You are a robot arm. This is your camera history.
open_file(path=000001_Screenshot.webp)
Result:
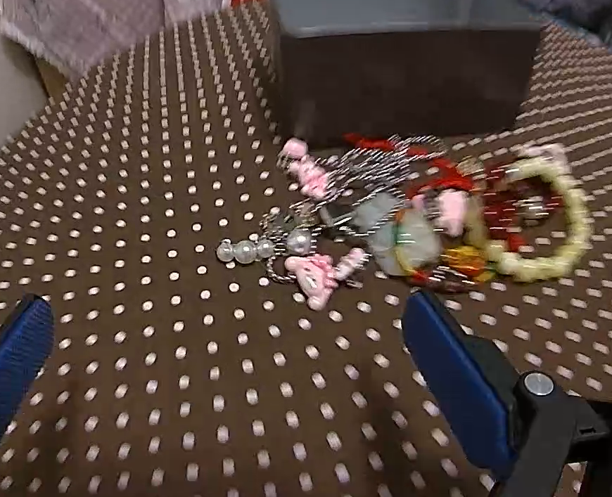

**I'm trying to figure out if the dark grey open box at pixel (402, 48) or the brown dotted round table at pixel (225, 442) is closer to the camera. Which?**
the brown dotted round table

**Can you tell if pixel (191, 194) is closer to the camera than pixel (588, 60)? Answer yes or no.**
yes

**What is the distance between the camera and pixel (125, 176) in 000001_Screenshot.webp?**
21.1 centimetres

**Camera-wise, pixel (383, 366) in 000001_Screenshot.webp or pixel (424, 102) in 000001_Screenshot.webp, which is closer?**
pixel (383, 366) in 000001_Screenshot.webp

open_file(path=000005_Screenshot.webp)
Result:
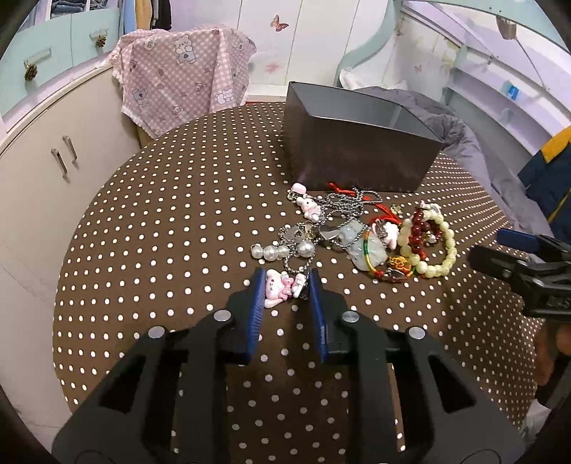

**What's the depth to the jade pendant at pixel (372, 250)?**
14.7 centimetres

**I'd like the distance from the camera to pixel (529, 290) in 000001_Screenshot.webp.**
17.1 centimetres

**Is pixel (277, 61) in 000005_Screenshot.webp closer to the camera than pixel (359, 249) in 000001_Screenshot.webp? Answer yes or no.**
no

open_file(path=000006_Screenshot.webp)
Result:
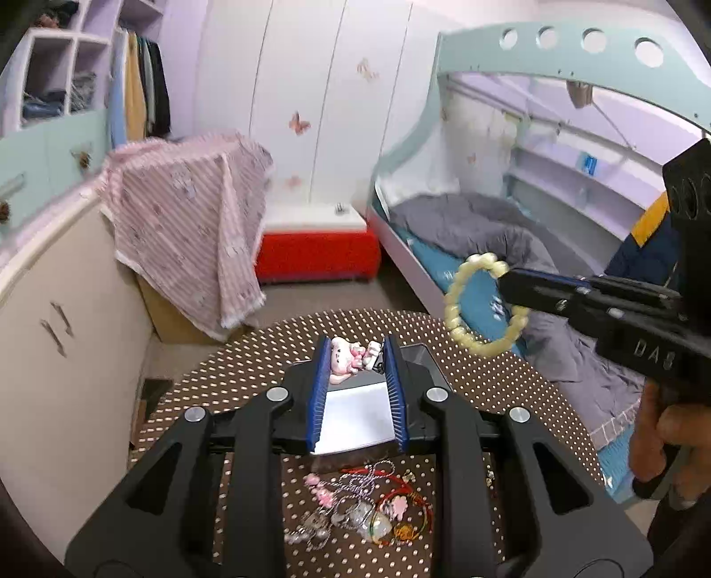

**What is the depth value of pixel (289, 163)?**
146.8 centimetres

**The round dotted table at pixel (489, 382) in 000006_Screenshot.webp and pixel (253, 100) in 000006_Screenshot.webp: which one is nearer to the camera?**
the round dotted table at pixel (489, 382) in 000006_Screenshot.webp

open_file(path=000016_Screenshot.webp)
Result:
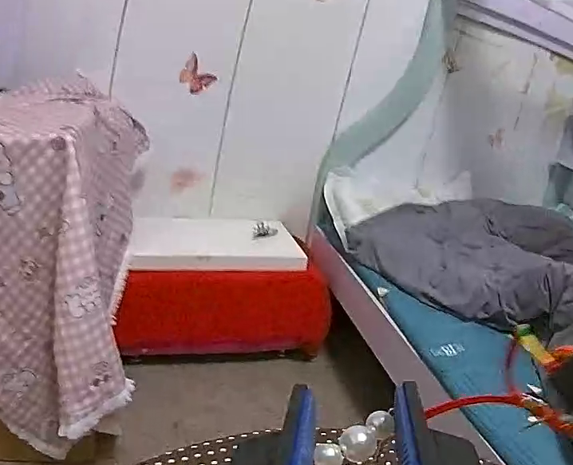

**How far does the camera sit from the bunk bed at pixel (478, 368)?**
105.8 centimetres

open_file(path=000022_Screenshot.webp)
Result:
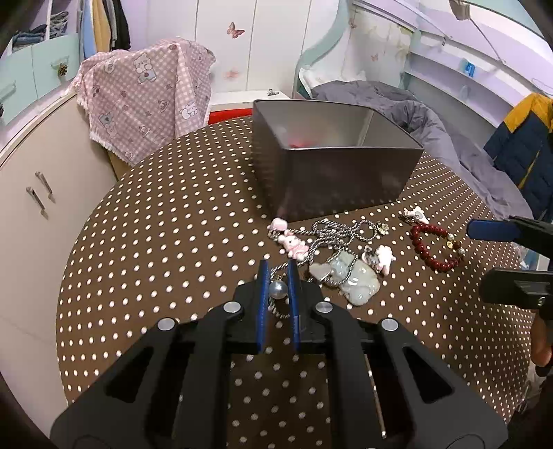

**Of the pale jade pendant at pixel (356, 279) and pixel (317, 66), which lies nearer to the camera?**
the pale jade pendant at pixel (356, 279)

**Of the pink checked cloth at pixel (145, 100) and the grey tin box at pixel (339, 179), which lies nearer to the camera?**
the grey tin box

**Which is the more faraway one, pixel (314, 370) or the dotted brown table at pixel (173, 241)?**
the dotted brown table at pixel (173, 241)

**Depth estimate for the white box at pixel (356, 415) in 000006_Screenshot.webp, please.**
26.2 centimetres

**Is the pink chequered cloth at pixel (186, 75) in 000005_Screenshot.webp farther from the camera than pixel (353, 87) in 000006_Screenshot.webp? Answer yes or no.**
no

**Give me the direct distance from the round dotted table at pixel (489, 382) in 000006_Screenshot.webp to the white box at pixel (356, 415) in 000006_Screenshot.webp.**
19.1 centimetres

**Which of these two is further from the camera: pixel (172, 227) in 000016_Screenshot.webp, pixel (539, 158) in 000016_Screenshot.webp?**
pixel (539, 158) in 000016_Screenshot.webp

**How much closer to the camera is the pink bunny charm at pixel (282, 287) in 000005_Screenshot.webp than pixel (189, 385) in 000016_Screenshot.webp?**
135.4 centimetres

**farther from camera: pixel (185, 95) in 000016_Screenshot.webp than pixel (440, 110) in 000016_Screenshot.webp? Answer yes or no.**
no

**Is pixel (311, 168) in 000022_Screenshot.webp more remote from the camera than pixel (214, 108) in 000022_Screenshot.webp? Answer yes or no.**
no

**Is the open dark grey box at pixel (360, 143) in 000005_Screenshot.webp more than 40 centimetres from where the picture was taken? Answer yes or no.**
no

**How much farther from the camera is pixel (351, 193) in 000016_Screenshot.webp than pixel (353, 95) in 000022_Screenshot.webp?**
51.8 centimetres

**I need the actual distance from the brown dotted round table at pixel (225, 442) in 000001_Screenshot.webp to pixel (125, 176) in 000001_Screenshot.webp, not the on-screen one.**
14.5 centimetres

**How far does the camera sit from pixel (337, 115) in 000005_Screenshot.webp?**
22.8 centimetres

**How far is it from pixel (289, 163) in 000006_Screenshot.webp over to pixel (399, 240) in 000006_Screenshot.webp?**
77.1 centimetres

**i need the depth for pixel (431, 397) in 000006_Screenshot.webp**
7.3 centimetres

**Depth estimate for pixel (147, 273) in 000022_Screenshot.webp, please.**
12.6 centimetres

